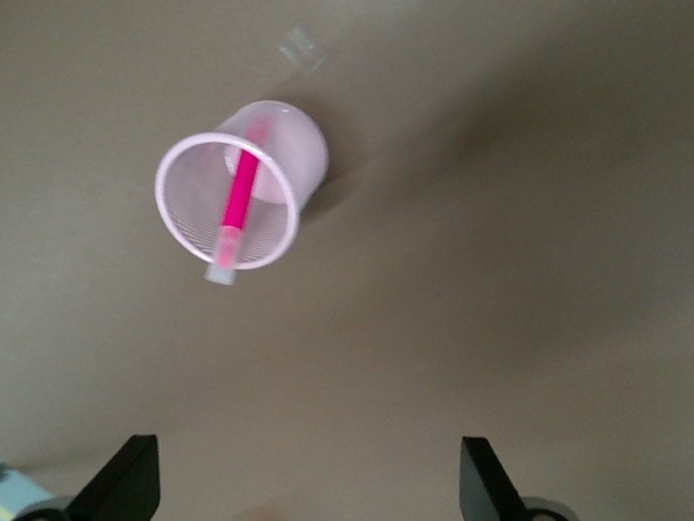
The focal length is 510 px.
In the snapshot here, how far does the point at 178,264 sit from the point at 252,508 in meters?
0.357

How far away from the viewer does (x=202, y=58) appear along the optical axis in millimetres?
351

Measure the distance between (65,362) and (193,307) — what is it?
190mm

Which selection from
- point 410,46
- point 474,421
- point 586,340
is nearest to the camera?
point 410,46

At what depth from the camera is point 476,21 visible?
0.310m

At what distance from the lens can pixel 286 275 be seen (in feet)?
1.437

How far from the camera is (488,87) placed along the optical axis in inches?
12.94

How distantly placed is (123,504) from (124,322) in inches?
16.22

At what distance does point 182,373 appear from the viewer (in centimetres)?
52.8

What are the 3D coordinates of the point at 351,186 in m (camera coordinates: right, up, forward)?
(0.003, 0.055, 0.383)

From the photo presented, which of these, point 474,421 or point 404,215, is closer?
point 404,215

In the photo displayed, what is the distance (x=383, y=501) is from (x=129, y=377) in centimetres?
31.3

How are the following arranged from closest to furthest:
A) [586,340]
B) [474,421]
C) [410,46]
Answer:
[410,46], [586,340], [474,421]

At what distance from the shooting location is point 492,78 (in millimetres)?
325

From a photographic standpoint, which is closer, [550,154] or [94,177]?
[550,154]

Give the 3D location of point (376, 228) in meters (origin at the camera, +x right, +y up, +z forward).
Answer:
(0.023, 0.025, 0.398)

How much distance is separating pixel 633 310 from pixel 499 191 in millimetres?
148

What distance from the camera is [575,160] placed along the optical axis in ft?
1.126

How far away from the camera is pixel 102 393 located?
0.568 m

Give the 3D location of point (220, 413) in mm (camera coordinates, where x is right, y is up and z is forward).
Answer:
(-136, -165, 551)

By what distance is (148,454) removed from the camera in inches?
5.62

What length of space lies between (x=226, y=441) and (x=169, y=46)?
41.6 cm

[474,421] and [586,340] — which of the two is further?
[474,421]
